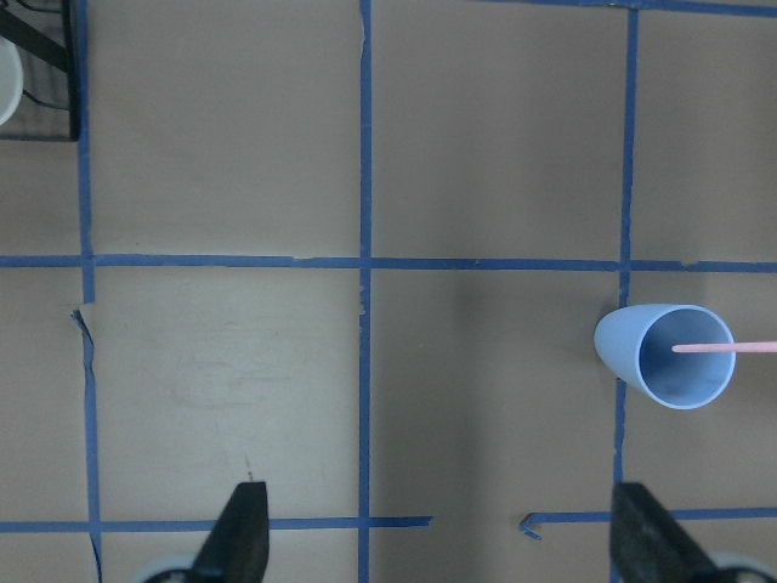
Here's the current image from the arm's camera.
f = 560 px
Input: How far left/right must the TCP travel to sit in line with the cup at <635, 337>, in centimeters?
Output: 17.3 cm to the right
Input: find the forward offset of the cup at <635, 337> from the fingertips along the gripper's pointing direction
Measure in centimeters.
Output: 27.7 cm
